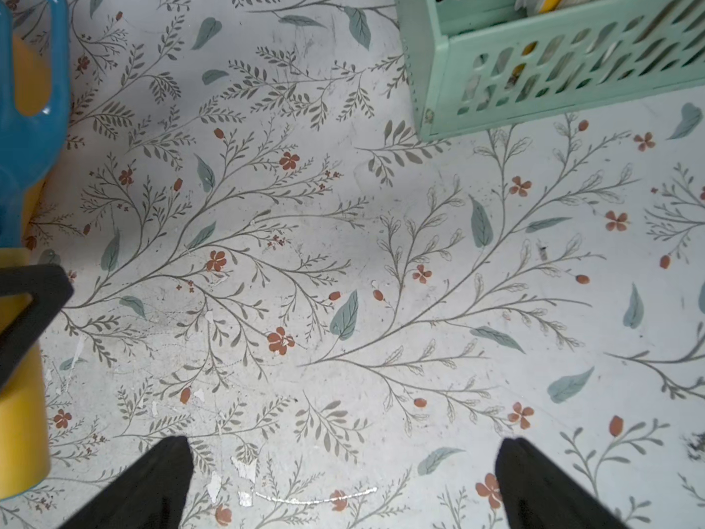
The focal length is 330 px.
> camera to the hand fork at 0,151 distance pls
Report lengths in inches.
about 6.1 inches
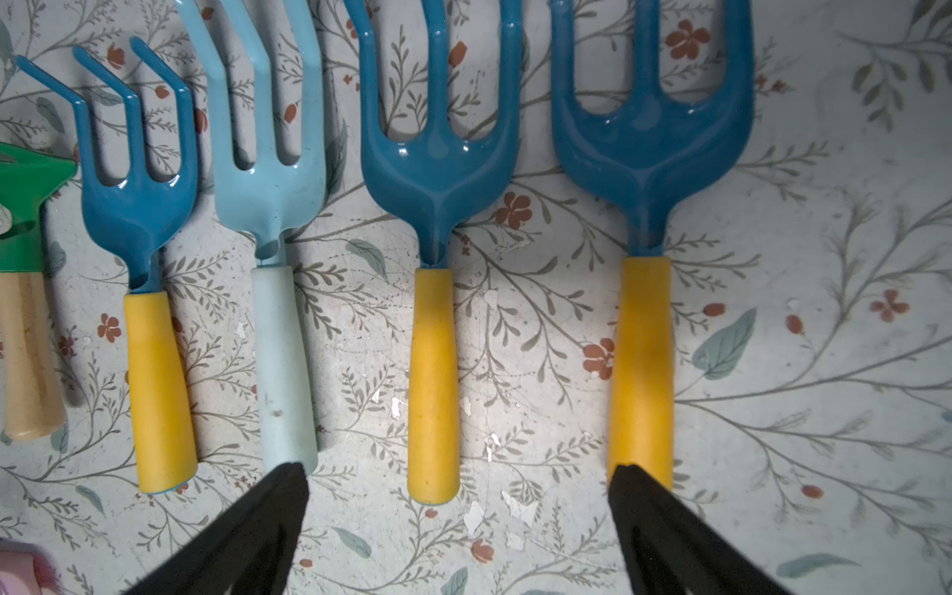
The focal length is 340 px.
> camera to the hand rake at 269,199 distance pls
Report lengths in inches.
about 6.6 inches
